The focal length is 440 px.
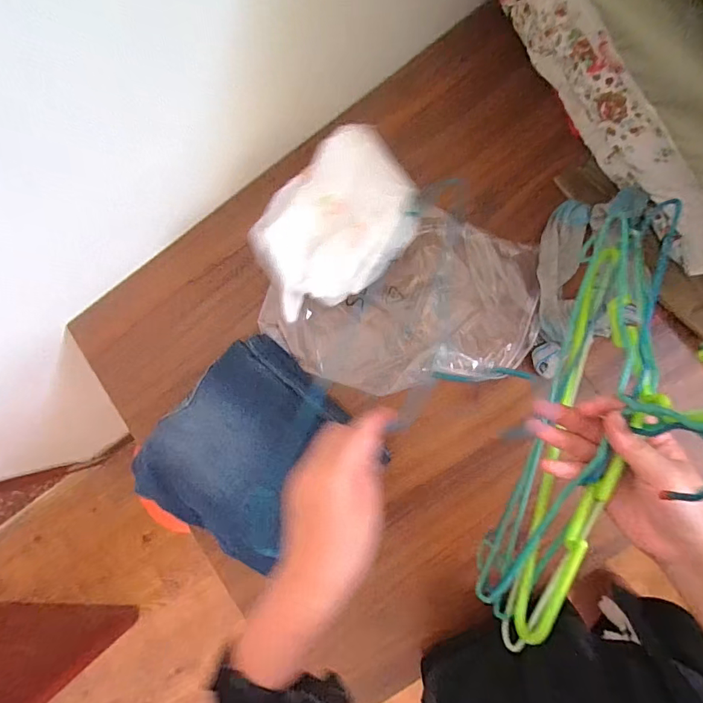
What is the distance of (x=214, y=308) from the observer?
0.65 metres

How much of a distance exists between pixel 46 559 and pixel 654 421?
1.86 metres

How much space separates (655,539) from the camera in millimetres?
323

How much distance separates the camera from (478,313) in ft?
1.94

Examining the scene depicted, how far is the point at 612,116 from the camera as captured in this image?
49.4 centimetres

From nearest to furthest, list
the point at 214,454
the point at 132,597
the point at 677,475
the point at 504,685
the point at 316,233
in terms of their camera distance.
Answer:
the point at 677,475 < the point at 504,685 < the point at 316,233 < the point at 214,454 < the point at 132,597

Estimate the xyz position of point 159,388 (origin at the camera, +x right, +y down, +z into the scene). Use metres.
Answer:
(-0.284, 0.055, 0.651)

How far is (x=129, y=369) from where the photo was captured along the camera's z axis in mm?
652

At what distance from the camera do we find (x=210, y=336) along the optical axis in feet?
2.13

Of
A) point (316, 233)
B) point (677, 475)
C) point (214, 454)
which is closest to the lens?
point (677, 475)

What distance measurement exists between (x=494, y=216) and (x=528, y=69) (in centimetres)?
20.2

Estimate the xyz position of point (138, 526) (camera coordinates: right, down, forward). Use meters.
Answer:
(-0.715, 0.588, 1.483)

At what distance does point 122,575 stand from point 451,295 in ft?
4.87

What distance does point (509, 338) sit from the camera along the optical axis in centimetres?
58.1

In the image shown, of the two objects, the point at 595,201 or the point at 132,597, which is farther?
the point at 132,597

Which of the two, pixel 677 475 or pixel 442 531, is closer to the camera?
pixel 677 475

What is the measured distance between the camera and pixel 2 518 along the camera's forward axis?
5.039ft

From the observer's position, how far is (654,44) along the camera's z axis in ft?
1.09

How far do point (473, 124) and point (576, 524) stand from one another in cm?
53.1

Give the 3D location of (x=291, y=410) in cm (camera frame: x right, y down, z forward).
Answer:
(-8.0, 7.8, 58.5)

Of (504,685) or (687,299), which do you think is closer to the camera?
(504,685)

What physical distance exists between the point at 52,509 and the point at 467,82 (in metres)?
1.78

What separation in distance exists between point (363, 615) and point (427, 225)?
21.48 inches
